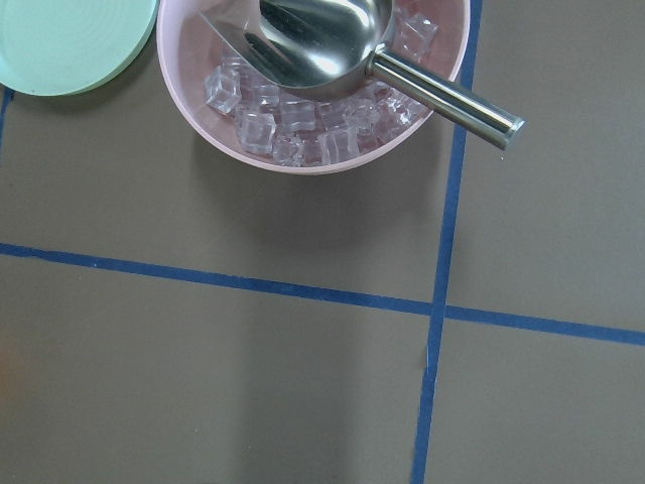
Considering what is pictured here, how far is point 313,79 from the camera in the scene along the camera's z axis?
285mm

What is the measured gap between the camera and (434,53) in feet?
1.090

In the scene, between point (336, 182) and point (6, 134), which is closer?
point (336, 182)

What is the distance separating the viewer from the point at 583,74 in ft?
1.205

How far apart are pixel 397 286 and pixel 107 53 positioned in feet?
1.057

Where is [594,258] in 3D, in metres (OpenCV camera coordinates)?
(0.206, 0.014, 0.355)

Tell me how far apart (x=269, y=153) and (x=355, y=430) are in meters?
0.223

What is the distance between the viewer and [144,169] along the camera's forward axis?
1.320 feet

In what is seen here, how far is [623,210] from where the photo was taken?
35.6 cm

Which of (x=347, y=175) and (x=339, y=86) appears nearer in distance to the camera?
(x=339, y=86)

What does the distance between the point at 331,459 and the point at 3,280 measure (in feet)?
1.054

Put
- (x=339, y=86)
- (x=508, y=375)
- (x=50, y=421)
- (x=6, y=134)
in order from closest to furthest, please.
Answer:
(x=339, y=86)
(x=508, y=375)
(x=50, y=421)
(x=6, y=134)

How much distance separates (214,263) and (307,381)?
12.3cm

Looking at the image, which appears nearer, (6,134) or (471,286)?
(471,286)

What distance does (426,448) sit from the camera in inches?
14.09

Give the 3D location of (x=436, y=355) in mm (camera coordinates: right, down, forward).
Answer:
(88, 89, 362)

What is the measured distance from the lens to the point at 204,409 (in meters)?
0.380

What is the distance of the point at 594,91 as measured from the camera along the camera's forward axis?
0.365 meters

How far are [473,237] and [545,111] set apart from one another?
0.115m

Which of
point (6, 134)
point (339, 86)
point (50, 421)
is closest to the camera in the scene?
point (339, 86)

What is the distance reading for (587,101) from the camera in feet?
1.199

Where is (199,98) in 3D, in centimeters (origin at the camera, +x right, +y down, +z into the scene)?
(-8.9, -10.2, 33.4)

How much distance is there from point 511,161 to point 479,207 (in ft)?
0.144
